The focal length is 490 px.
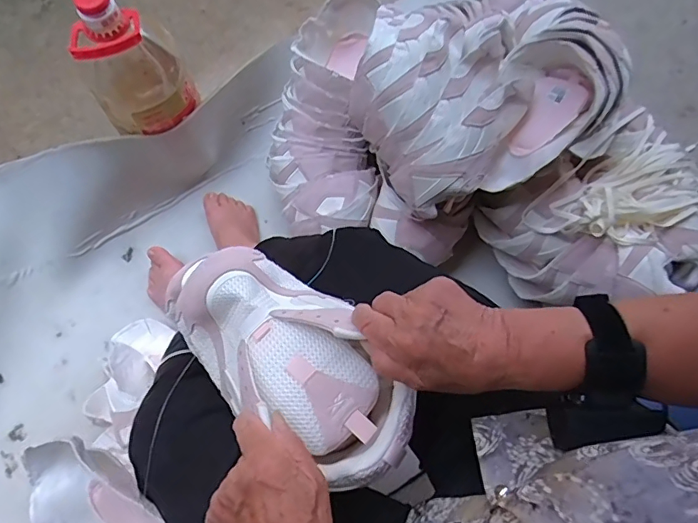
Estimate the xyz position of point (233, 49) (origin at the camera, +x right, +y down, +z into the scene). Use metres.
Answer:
(-0.247, -0.455, 1.041)

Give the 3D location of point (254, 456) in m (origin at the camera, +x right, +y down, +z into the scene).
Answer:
(-0.060, 0.123, 0.307)

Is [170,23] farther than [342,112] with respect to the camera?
Yes

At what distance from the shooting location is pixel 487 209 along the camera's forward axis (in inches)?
31.03

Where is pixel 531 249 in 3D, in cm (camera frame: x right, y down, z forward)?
(28.0, -1.9, 74.4)

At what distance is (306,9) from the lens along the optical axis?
1123 millimetres

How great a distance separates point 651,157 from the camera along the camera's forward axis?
75.4cm

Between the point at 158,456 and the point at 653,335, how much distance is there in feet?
1.295

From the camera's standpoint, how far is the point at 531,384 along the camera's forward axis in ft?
1.081

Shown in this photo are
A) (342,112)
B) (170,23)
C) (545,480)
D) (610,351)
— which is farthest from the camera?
(170,23)

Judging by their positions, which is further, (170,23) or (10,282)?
(170,23)

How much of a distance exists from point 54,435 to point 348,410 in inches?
24.81

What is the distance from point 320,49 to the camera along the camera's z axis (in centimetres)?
83.9

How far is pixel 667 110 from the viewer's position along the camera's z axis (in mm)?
1019

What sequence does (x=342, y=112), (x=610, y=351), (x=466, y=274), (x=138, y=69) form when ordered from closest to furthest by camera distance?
(x=610, y=351) < (x=138, y=69) < (x=342, y=112) < (x=466, y=274)

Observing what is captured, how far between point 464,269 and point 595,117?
0.318 meters

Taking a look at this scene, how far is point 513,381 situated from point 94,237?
76.4 centimetres

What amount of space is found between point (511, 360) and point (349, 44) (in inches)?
26.35

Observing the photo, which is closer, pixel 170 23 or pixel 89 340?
pixel 89 340

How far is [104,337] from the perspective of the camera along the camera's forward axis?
824mm

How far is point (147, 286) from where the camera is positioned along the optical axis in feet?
2.815

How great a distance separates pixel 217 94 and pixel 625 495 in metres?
0.799

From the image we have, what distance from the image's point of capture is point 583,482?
0.853ft
